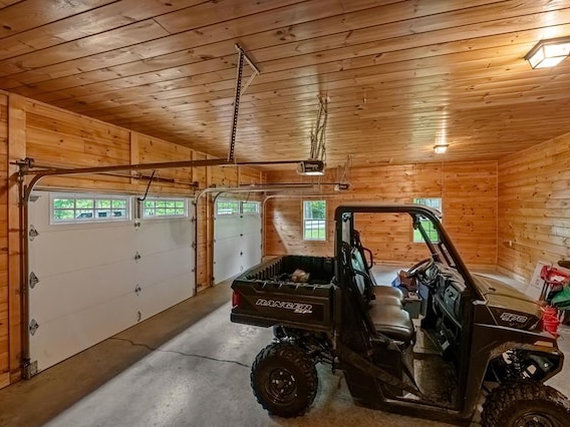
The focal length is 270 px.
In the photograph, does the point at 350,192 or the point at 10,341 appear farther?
the point at 350,192

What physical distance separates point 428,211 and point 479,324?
0.81m

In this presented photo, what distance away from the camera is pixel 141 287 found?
4140mm

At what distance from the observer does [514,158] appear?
574 centimetres

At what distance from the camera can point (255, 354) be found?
3.16 meters

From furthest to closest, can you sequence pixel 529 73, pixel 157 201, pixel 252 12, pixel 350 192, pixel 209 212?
pixel 350 192
pixel 209 212
pixel 157 201
pixel 529 73
pixel 252 12

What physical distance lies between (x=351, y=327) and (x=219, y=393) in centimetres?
138

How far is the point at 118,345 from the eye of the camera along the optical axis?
344 centimetres

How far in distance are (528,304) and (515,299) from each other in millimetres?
77

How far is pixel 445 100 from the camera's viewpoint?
276 cm

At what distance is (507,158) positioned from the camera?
6026 mm

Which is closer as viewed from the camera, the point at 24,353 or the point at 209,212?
the point at 24,353

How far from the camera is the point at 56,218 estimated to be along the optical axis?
10.1 ft

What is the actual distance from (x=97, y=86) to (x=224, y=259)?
431 cm

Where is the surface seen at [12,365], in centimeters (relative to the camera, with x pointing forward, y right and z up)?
(272, -255, -143)

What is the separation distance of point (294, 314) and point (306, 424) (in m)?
0.82

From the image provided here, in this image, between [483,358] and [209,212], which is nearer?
[483,358]

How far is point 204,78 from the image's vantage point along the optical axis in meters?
2.34

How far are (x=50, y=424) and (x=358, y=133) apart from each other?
447 cm

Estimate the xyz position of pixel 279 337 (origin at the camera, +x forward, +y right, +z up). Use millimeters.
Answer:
(2637, -46, -1187)

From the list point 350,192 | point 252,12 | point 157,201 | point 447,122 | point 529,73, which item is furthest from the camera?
point 350,192

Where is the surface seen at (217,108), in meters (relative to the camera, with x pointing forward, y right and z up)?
(3.07, -0.74, 1.16)

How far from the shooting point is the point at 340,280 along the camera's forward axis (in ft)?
6.76
